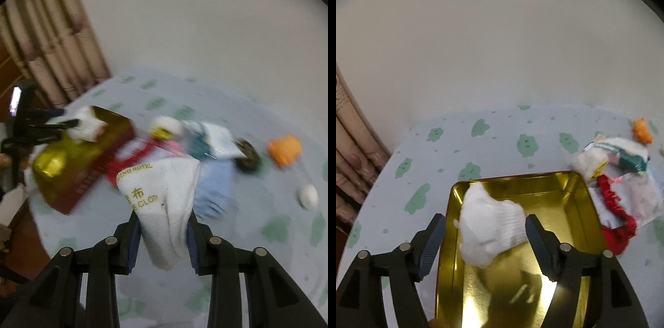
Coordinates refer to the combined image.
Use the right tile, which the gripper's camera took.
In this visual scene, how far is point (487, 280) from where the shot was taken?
150 millimetres

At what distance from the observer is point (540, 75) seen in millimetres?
358

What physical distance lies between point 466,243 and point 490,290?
7.4 cm

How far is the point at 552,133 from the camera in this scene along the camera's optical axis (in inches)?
13.15

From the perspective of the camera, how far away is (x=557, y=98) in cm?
40.3

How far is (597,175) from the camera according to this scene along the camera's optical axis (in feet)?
0.706

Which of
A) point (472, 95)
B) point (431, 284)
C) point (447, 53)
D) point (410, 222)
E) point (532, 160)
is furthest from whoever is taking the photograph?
point (472, 95)

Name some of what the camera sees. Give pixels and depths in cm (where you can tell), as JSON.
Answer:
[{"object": "teal packet", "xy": [631, 158]}, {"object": "gold tin", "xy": [575, 202], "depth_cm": 19.6}, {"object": "red scrunchie", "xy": [628, 225]}, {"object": "white ribbed sock", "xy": [490, 227], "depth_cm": 15.1}]

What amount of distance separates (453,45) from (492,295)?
504mm

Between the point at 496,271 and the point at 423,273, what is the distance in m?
0.130

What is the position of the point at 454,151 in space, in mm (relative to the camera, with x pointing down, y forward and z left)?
(-29, 333, 99)

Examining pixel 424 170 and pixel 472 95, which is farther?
pixel 472 95

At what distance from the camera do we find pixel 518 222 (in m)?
0.166

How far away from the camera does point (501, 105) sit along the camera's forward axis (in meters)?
0.433

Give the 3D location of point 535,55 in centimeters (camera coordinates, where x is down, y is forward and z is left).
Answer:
(-27.7, 31.8, -9.8)

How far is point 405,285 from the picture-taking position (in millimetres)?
41

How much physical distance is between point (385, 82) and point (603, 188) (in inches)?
24.77

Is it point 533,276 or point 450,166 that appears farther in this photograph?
point 450,166
